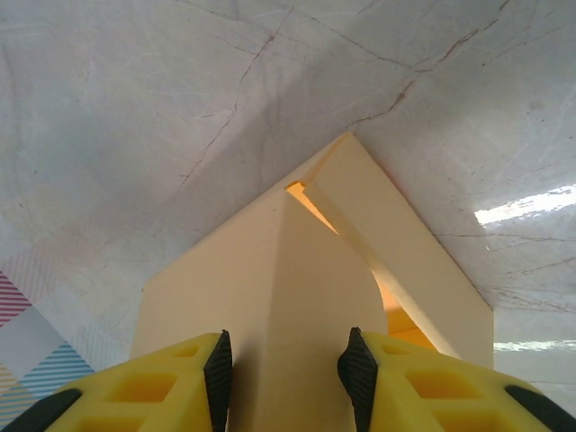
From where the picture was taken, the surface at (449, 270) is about 14cm away.
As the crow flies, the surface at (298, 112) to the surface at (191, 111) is 6cm.
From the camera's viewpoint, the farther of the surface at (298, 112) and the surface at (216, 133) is the surface at (216, 133).
